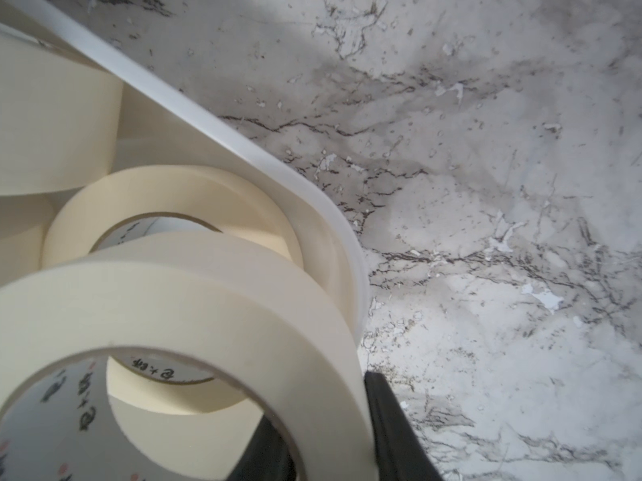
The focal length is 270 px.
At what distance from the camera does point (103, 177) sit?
108 mm

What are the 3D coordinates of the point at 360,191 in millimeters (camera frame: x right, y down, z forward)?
(23, -26, 155)

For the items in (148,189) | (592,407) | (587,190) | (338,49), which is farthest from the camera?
(592,407)

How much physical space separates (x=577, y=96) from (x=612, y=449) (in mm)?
261

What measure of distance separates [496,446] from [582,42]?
0.256 meters

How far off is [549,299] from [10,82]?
26.8 centimetres

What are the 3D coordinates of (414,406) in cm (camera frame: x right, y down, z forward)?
(6.7, 11.1, 19.3)

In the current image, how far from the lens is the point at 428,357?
18.4cm

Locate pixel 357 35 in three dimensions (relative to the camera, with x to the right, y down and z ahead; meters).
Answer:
(0.019, -0.097, 0.135)

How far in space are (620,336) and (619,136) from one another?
0.132 metres

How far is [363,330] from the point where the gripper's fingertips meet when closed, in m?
0.081

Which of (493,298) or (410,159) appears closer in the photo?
(410,159)

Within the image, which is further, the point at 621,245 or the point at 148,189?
the point at 621,245

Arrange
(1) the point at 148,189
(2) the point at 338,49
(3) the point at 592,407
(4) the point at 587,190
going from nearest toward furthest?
(1) the point at 148,189 < (2) the point at 338,49 < (4) the point at 587,190 < (3) the point at 592,407

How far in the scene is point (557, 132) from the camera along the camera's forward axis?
152 mm

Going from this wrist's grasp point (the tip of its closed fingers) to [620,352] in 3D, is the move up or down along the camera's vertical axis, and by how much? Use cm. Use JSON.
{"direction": "down", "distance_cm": 2.6}

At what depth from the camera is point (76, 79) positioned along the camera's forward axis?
0.084 meters

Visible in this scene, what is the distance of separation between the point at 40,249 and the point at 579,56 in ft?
0.906

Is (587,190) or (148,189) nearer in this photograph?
(148,189)

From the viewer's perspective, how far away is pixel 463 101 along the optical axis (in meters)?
0.145

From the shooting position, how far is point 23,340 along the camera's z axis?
55 mm

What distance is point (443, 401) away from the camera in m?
0.194

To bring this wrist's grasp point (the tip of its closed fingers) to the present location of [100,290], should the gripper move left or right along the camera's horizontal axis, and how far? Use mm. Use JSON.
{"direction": "left", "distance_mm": 45}

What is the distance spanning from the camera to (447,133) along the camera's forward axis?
0.149 m

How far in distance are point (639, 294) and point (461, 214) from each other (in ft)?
0.473

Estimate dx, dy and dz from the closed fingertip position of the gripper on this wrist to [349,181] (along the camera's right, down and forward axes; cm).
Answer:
(1.5, -8.1, 5.8)

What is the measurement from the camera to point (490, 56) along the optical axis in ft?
0.462
